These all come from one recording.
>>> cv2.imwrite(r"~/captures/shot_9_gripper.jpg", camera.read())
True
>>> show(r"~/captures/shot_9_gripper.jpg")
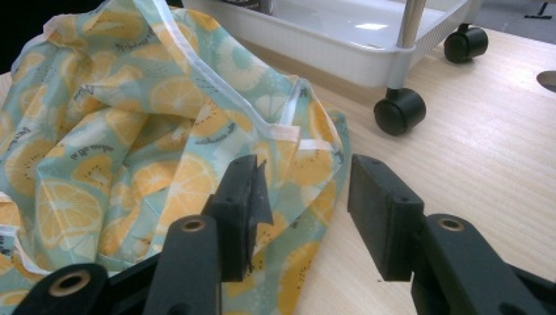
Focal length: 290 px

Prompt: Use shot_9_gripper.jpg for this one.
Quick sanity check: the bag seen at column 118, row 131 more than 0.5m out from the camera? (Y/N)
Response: N.

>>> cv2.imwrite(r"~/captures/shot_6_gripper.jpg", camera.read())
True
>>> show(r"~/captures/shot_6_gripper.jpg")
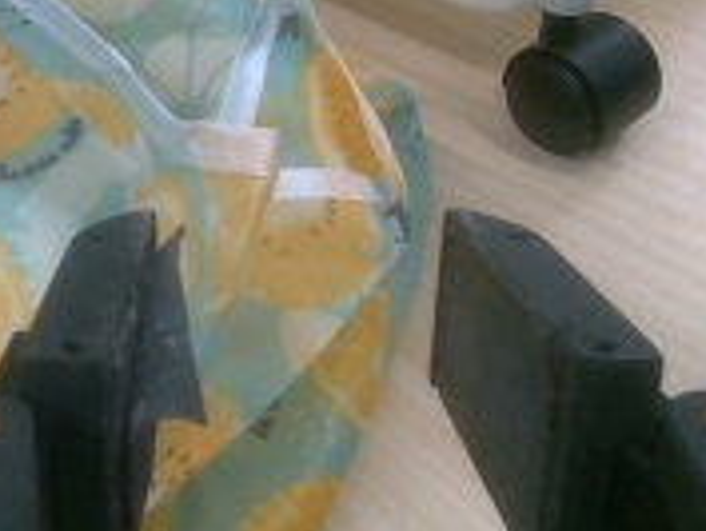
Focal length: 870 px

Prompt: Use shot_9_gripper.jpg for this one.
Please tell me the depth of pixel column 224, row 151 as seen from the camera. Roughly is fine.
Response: About 0.18m.

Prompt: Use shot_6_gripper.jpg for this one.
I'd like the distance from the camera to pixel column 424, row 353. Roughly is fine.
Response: About 0.22m.

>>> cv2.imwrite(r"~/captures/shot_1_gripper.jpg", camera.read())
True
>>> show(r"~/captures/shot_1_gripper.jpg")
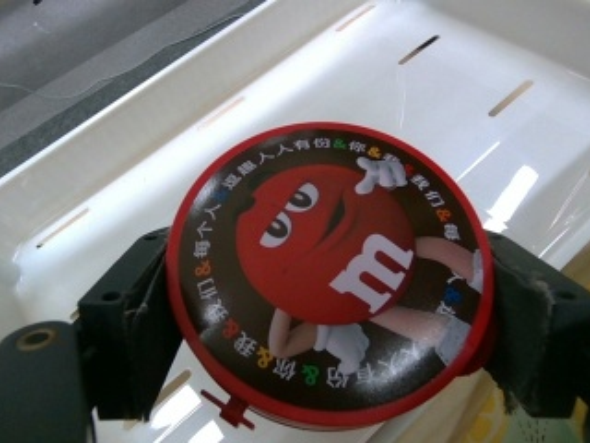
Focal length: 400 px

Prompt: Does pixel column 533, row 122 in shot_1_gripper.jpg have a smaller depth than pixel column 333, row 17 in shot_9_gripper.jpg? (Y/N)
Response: Y.

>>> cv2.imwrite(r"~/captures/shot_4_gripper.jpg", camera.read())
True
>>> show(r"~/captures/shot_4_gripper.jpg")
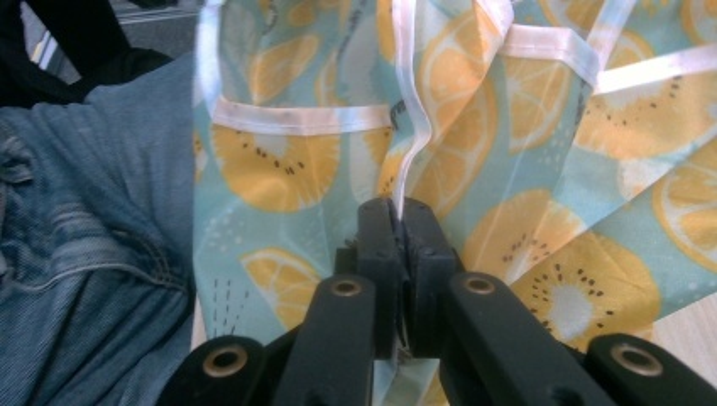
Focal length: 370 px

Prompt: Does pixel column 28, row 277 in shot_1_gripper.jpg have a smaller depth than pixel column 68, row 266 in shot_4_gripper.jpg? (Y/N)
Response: N.

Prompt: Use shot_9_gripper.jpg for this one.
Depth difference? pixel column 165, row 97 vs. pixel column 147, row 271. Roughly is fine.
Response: About 0.16m.

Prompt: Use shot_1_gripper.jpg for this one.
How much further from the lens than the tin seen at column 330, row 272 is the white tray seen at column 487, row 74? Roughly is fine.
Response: About 0.15m.

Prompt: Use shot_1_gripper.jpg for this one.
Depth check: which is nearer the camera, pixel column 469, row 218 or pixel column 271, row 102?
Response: Pixel column 469, row 218.

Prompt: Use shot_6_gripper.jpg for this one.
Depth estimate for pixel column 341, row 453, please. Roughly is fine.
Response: About 0.17m.

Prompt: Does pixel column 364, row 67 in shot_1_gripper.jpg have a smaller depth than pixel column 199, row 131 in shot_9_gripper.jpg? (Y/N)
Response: N.

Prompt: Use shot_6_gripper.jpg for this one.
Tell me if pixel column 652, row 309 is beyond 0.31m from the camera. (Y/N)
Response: N.

